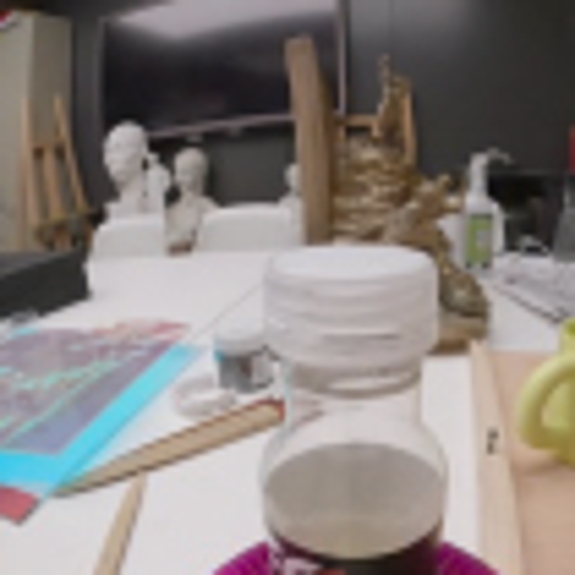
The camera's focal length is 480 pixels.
### depth from camera for the point at x=462, y=292
a: 304 mm
b: 532 mm
c: 932 mm
b

### Estimate the camera's range to the point at x=353, y=2.
a: 2272 mm
b: 3494 mm
a

### whats closer to the camera the point at x=62, y=292 or the point at x=320, y=342
a: the point at x=62, y=292
b: the point at x=320, y=342
b

